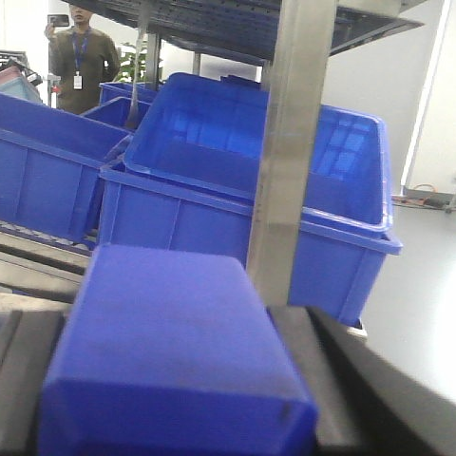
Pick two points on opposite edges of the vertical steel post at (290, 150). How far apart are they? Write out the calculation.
True size ≈ 5.9 cm
Opposite edges: (264, 146), (311, 154)
Size in the image = √((311 - 264)² + (154 - 146)²) = 48 px
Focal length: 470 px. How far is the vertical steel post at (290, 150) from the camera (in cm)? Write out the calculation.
Distance = focal length × true size / size in the image = 470 × 5.9 / 48 = 57.8 cm
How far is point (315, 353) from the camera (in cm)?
9.2
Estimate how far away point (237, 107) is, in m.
0.950
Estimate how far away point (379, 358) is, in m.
0.088
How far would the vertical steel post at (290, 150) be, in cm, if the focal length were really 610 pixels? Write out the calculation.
Distance = focal length × true size / size in the image = 610 × 5.9 / 48 = 75.0 cm
